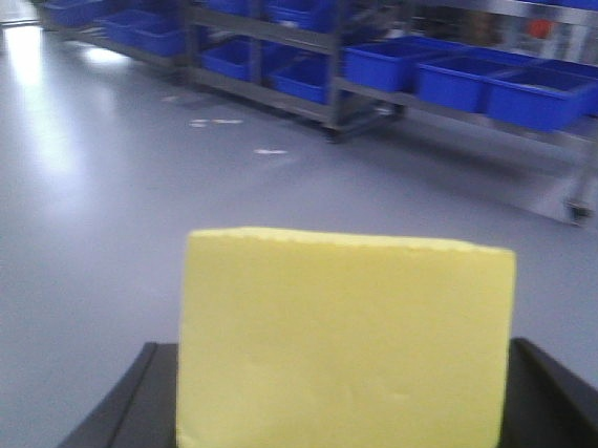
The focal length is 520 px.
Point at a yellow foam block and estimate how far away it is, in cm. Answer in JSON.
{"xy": [340, 368], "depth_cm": 9.0}
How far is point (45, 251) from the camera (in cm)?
194.3
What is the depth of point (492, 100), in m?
2.277
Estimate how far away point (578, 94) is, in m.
2.185
